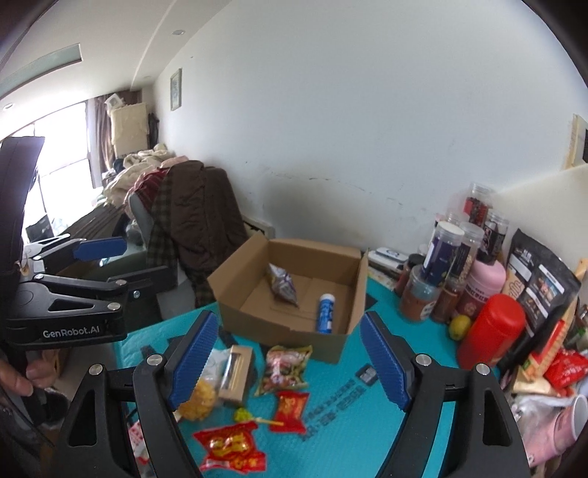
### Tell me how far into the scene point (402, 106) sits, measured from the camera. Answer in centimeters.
45.7 centimeters

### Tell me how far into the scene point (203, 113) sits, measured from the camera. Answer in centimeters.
120.9 centimeters

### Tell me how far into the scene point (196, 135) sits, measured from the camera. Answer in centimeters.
137.6 centimeters

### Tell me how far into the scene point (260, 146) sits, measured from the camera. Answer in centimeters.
92.7 centimeters

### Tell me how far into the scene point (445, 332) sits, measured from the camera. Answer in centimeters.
40.1 centimeters

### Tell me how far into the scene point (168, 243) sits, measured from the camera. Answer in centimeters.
77.7 centimeters

